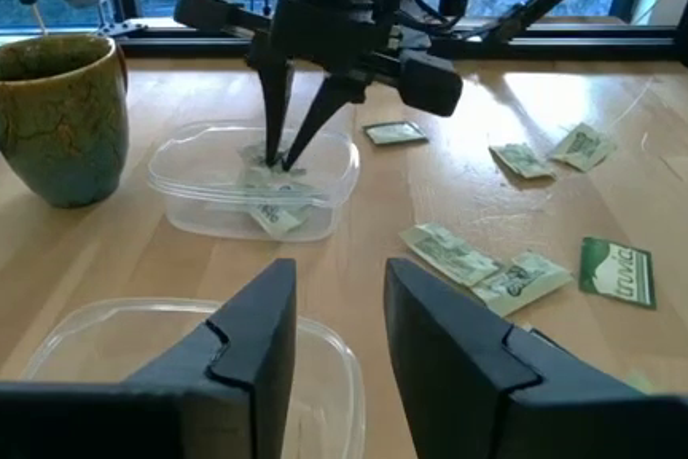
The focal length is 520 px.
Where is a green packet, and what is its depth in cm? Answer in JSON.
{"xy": [617, 278], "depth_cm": 31.6}
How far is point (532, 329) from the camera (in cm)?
28.7
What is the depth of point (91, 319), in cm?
25.8
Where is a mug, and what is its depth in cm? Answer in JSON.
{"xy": [72, 131], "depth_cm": 35.7}
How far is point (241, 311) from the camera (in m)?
0.078
